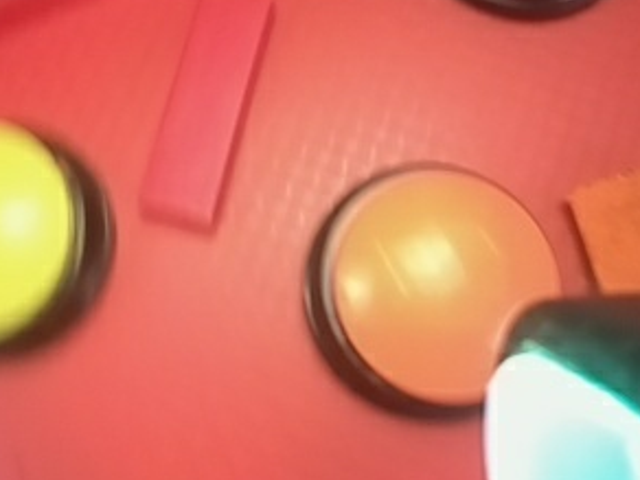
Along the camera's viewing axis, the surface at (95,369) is 10.2in out.
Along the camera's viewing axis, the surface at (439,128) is 11.1in out.
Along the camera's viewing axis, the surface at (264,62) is 11.1in out.
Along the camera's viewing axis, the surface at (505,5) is 11.1in out.
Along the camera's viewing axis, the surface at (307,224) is 10.7in out.
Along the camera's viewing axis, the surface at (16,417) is 10.1in out.
